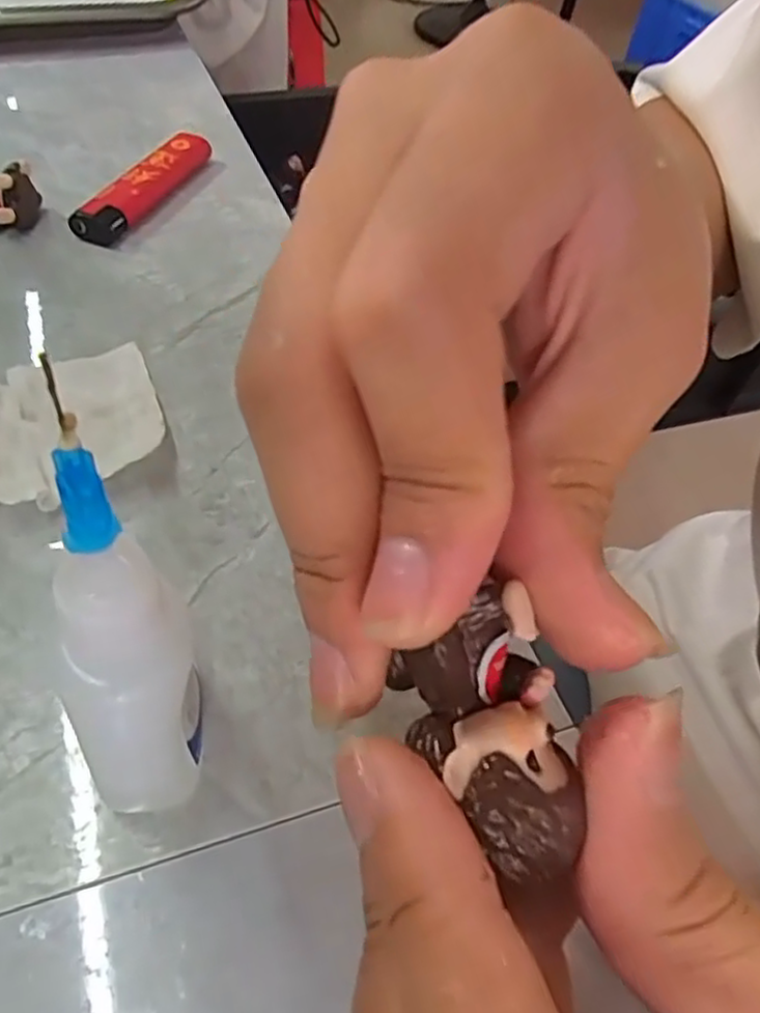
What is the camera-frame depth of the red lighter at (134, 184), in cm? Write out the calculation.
Opposite edges: (81, 239), (203, 137)
Actual size across the view ≈ 6.5 cm
Apparent size = √((203 - 81)² + (239 - 137)²) = 159 px
Focal length ≈ 700 px
Depth = focal length · actual size / apparent size = 700 · 6.5 / 159 = 28.6 cm
